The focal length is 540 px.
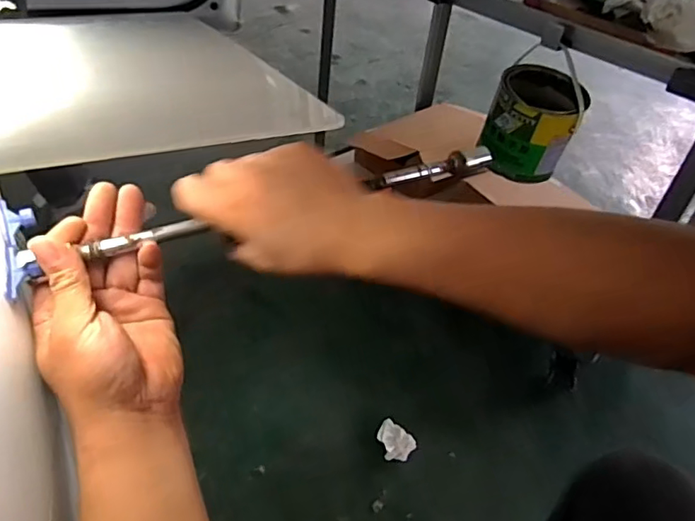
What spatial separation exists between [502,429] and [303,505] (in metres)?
0.452

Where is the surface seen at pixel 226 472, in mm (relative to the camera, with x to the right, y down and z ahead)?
(-216, 379, 969)

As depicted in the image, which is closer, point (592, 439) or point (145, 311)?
point (145, 311)

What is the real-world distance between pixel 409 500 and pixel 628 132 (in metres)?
1.681

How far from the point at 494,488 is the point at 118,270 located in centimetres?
87.9

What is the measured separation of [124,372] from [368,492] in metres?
0.736

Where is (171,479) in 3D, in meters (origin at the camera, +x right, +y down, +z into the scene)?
(-0.112, 0.139, 0.345)

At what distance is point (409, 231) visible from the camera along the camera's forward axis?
35.1 centimetres

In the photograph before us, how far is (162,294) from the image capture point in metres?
0.408

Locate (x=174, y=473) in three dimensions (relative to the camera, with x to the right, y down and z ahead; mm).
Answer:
(-111, 137, 348)

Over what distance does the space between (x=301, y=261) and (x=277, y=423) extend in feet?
2.562

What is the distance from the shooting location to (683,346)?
308 millimetres

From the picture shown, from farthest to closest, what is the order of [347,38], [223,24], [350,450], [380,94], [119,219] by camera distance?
1. [347,38]
2. [380,94]
3. [223,24]
4. [350,450]
5. [119,219]

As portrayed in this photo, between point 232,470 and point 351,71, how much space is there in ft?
5.786

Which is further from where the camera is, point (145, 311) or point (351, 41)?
point (351, 41)

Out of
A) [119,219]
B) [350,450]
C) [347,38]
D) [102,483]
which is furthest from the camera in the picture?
[347,38]

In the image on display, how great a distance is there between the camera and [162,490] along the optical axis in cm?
33.7

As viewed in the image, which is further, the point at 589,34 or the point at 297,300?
the point at 297,300

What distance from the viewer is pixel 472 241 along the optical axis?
33.8 cm

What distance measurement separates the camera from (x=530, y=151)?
0.936 metres

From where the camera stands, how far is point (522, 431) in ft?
3.709

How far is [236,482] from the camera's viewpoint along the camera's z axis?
0.958m

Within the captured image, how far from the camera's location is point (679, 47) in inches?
32.15
